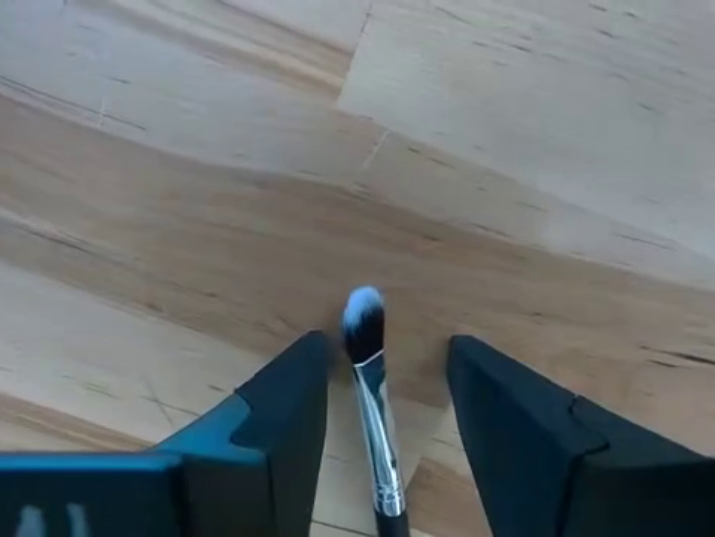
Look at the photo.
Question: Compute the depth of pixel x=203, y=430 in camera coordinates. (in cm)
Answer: 6.1 cm

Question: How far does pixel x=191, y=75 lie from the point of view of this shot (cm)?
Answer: 9.9 cm

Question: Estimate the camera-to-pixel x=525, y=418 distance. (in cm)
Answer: 7.1 cm

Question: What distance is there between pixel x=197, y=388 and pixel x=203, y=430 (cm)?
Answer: 6.1 cm

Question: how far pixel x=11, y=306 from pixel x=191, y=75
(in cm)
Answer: 7.1 cm

